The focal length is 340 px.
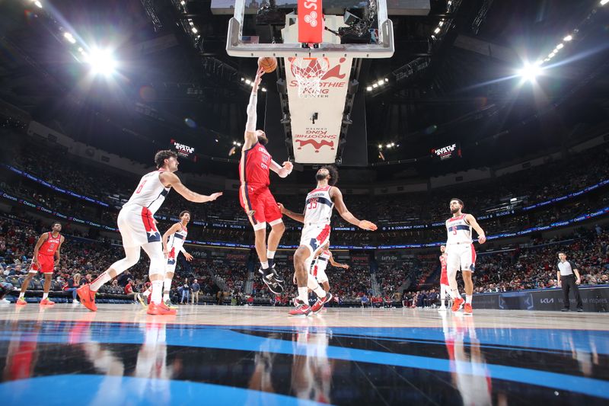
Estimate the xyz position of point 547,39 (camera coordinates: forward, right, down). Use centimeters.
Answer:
(1484, 1065, -717)

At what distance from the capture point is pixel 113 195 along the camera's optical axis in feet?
90.2

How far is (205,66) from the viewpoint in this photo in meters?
17.0

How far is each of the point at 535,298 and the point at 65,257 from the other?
23709 millimetres

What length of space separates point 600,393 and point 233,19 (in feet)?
20.6

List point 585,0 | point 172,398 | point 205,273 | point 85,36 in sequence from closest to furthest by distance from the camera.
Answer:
point 172,398 < point 585,0 < point 85,36 < point 205,273

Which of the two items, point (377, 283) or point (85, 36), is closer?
point (85, 36)

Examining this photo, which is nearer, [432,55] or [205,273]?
[432,55]

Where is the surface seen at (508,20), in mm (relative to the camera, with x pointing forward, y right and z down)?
(14500, 8718, -7821)

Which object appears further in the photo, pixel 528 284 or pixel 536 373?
pixel 528 284

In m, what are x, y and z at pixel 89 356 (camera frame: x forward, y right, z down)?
(1.19, -0.76, 0.54)

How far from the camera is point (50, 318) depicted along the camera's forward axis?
3172 mm

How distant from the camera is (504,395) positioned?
792 millimetres

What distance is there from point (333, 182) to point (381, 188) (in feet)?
105

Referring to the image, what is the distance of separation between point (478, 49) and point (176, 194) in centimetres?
2761

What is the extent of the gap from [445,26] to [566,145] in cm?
1923

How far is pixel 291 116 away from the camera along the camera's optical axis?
9.68 meters

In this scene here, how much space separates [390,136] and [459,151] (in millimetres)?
5302

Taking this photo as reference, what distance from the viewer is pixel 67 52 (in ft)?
52.0

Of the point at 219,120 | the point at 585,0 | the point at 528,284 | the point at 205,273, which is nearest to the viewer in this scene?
the point at 585,0

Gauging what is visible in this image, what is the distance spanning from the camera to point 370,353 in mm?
1444

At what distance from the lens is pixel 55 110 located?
22.7 m

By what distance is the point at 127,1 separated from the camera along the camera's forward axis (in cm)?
1312
